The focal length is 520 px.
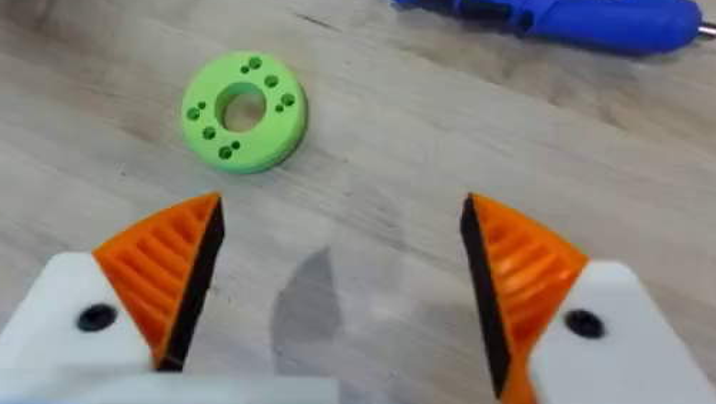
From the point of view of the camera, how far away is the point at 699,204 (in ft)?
1.171

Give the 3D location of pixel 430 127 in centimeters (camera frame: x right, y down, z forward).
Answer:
(5.1, -5.4, 37.7)

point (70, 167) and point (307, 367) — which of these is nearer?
point (307, 367)

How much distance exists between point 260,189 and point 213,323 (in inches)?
3.90

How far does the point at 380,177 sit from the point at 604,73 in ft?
0.573

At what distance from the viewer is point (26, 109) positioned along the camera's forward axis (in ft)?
1.305

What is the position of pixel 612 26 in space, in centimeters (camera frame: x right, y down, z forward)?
(16.5, -11.5, 34.7)

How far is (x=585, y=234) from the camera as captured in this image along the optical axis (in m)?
0.357

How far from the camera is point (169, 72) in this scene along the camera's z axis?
1.300ft

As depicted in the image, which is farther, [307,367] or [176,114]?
[176,114]

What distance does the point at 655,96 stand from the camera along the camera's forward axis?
37.2 centimetres

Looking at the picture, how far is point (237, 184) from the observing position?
376 mm

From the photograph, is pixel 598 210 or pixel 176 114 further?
pixel 176 114

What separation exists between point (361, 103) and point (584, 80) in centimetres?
15.8

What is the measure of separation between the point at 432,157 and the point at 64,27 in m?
0.316

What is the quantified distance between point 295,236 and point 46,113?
22.5 centimetres

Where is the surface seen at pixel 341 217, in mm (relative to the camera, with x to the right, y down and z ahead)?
(-12, 11, 368)

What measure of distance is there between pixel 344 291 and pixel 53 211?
227mm

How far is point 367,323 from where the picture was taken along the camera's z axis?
0.353m

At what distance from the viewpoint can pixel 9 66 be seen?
15.99 inches

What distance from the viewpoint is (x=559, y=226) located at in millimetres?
359
